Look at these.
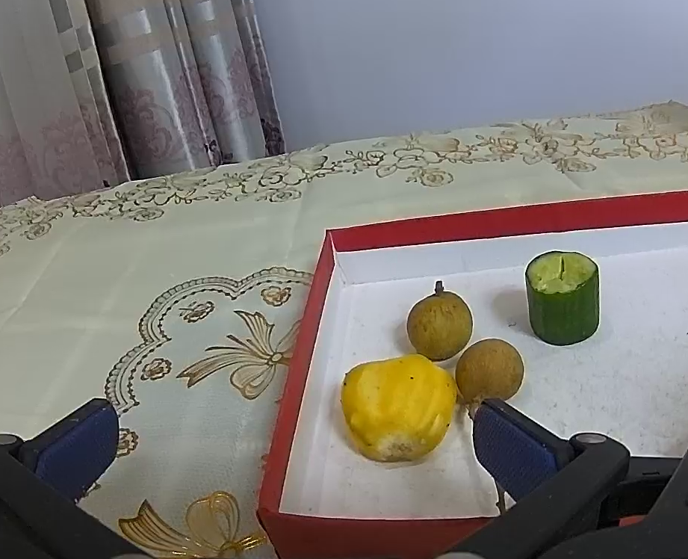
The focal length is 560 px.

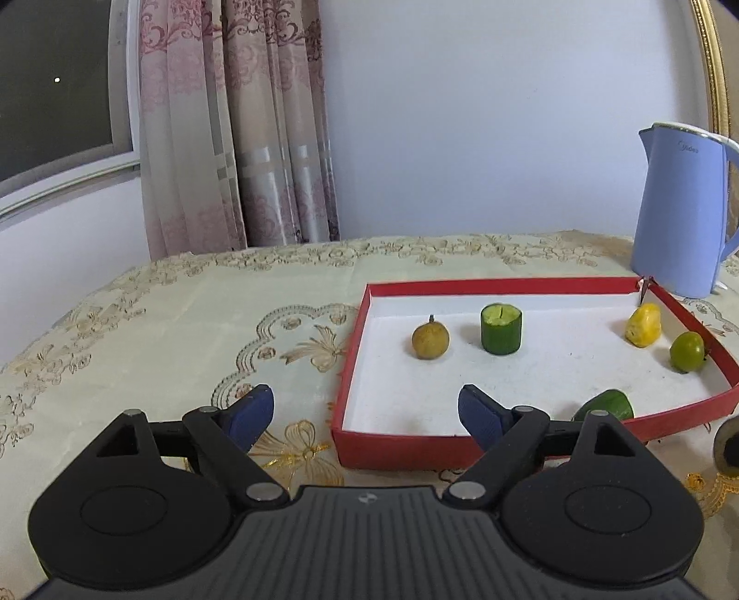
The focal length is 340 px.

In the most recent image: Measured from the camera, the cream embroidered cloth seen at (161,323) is 37 centimeters away.
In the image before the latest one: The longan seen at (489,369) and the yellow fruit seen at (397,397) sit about 4 centimeters from each other.
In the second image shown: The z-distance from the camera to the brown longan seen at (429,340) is 26 centimeters.
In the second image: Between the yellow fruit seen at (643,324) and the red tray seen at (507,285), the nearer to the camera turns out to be the yellow fruit.
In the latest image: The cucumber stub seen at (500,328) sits 25 centimeters from the camera.
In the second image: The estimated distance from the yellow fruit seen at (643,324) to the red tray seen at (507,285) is 14 centimeters.
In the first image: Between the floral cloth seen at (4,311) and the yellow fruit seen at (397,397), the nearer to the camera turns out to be the yellow fruit.
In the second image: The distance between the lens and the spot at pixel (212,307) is 40 centimeters.
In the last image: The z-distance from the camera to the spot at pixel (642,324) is 24 centimeters.
